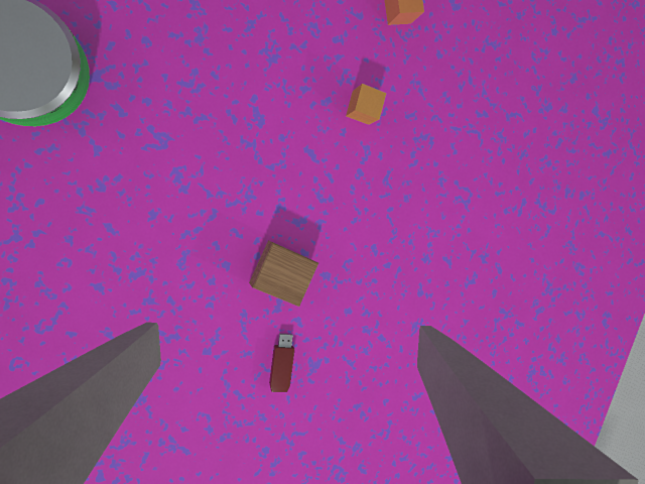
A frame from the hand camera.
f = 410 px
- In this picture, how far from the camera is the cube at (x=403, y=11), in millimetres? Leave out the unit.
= 367
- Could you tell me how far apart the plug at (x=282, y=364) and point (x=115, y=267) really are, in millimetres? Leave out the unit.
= 167
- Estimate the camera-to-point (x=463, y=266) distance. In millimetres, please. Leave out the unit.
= 434
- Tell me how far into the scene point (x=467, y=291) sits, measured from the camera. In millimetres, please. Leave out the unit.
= 437
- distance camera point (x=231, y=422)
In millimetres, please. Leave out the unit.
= 375
